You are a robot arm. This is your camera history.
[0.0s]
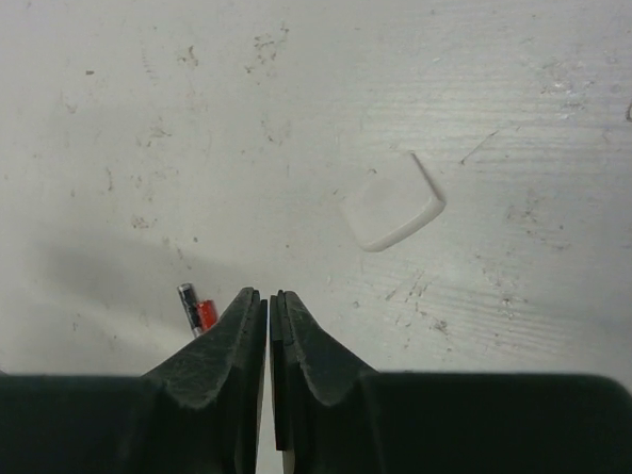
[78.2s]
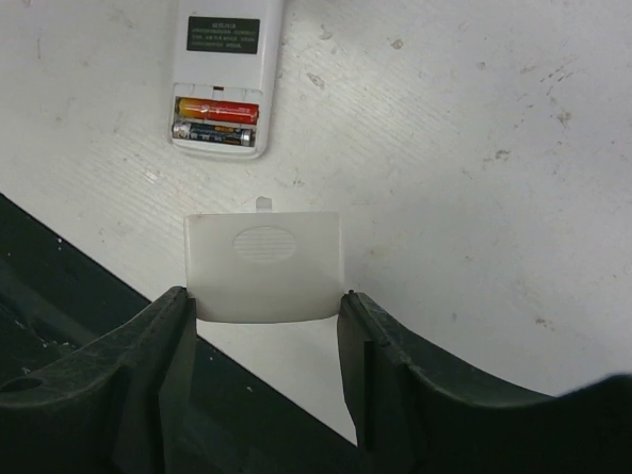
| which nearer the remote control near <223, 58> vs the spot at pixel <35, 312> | the remote control near <223, 58> |
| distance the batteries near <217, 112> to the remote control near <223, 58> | 0.03 m |
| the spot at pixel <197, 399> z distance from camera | 0.27 m |
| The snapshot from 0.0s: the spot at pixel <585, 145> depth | 0.20 m |
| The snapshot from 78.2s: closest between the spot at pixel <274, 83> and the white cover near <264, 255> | the white cover near <264, 255> |
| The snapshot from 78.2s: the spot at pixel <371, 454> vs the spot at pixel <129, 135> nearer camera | the spot at pixel <371, 454> |
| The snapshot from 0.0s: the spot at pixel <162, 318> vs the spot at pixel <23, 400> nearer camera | the spot at pixel <23, 400> |
